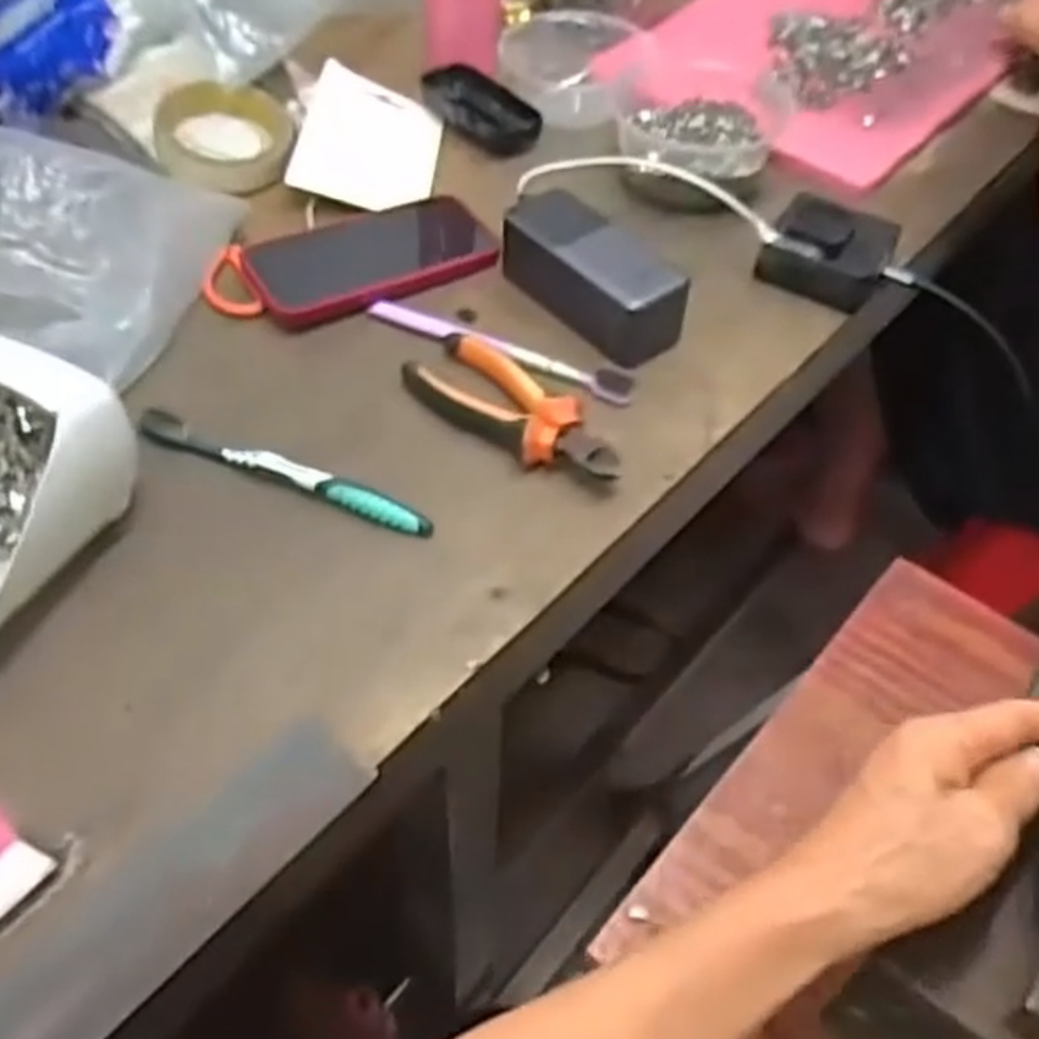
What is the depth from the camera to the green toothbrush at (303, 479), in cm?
57.3
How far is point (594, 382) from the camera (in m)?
0.65
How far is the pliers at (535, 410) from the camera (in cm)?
61.3
